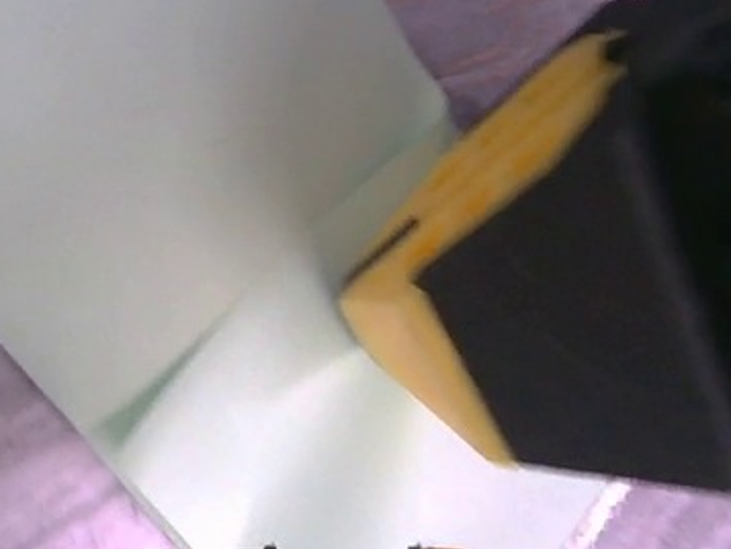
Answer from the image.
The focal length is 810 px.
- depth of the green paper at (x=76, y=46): 126 millimeters.
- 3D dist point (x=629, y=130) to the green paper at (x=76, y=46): 85 millimeters.
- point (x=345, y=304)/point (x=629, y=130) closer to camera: Point (x=629, y=130).
